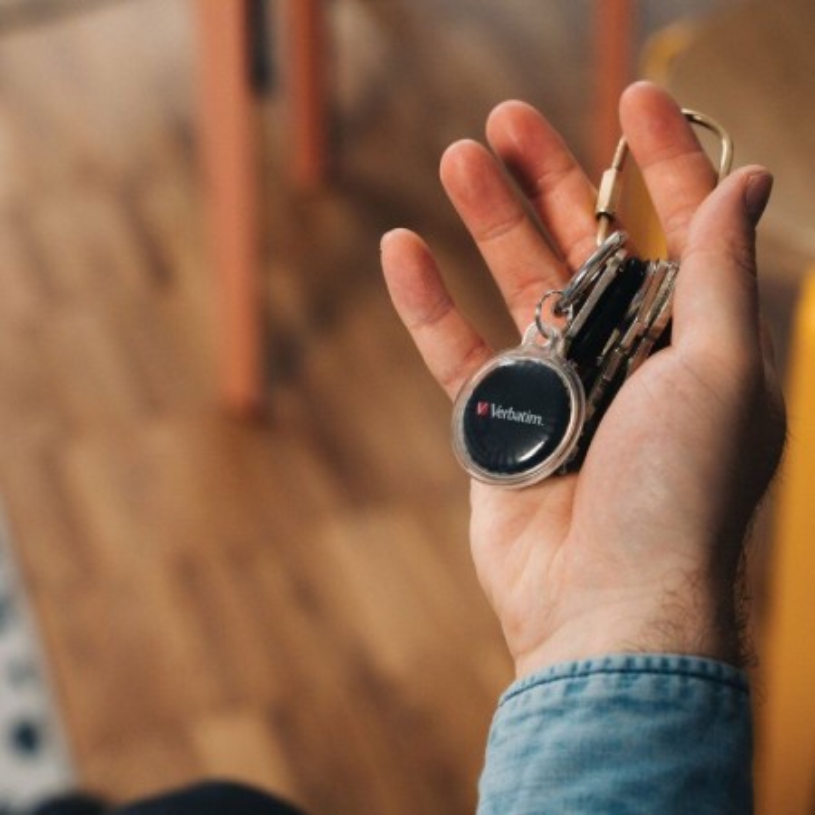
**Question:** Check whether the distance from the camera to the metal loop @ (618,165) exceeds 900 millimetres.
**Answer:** No

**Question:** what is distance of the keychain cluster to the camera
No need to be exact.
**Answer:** 626 millimetres

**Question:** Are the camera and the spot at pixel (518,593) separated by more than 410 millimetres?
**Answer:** Yes

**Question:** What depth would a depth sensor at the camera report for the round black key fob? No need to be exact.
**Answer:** 622 millimetres

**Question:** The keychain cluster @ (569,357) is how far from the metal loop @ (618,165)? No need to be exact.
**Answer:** 53 millimetres

